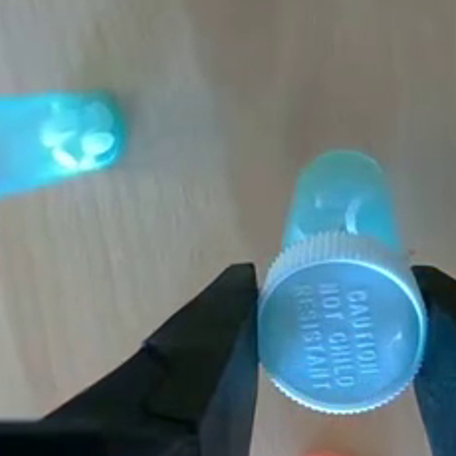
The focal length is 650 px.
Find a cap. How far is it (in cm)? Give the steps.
Location: (342, 306)
Endpoints: (342, 232), (342, 413)
Apparent span = 413 - 232 = 181 px
Physical span ≈ 2.5 cm
Depth = focal length × physical span / apparent span = 650 × 2.5 / 181 = 9.0 cm
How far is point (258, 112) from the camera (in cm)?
16.4
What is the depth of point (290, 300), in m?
0.089
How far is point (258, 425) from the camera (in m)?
0.180
